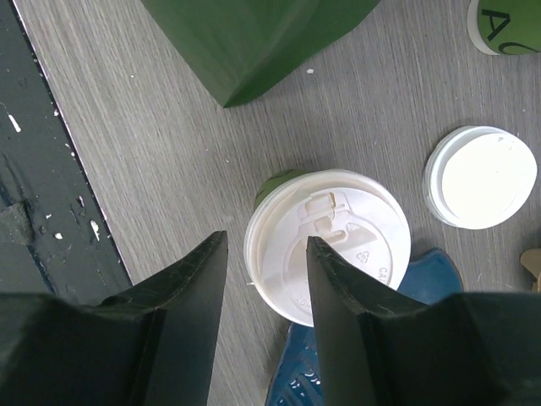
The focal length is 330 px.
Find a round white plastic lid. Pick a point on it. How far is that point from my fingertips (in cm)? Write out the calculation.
Where the fingertips would meet: pixel (265, 242), depth ≈ 14.9 cm
Round white plastic lid: pixel (363, 227), depth ≈ 16.8 cm
Ahead = object depth - fingertip depth = 16.8 - 14.9 = 1.9 cm
Right of the fingertips ≈ 4.9 cm
Down from the fingertips ≈ -0.5 cm
Distance = √(ahead² + right² + down²) = √(1.9² + 4.9² + (-0.5)²) = 5.3 cm
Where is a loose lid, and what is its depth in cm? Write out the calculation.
Location: (480, 178)
Edge pixels: (457, 227), (499, 129)
Span in pixels = √((499 - 457)² + (227 - 129)²) = 107 px
Physical span ≈ 8.7 cm
Depth = focal length · physical span / span in pixels = 330 · 8.7 / 107 = 26.8 cm
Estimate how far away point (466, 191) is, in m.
0.278
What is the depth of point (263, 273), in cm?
17.0
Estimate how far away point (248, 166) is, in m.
0.272
